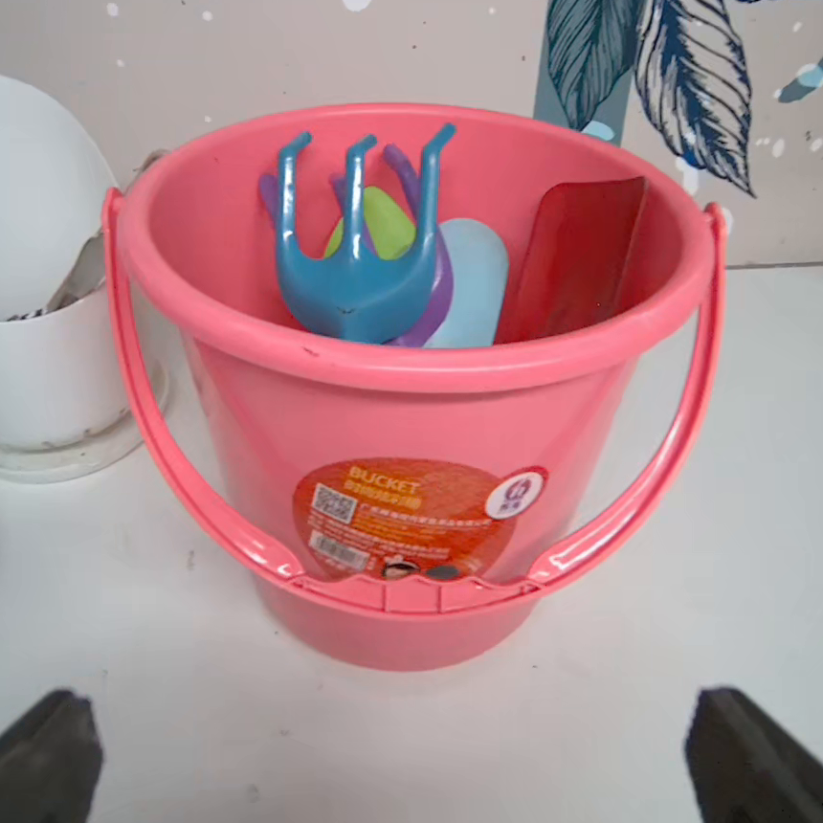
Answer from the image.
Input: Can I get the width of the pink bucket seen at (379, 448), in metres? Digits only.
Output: 0.211
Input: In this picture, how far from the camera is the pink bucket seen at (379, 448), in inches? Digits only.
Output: 7.4
